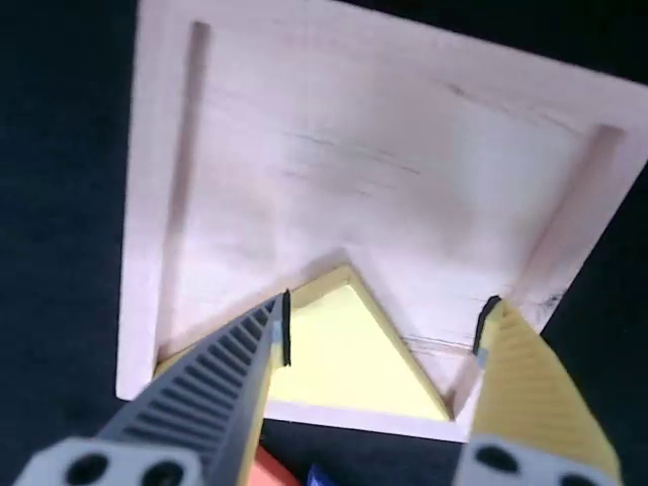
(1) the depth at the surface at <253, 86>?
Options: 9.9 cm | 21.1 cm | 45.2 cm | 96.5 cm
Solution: 9.9 cm
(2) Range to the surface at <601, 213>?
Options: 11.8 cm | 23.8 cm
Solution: 11.8 cm
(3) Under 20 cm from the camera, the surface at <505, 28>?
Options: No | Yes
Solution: Yes
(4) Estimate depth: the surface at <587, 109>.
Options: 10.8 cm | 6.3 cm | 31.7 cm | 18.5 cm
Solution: 10.8 cm
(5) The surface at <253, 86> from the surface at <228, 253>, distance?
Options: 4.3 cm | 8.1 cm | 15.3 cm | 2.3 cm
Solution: 4.3 cm
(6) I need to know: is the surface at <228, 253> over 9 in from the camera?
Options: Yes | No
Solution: No
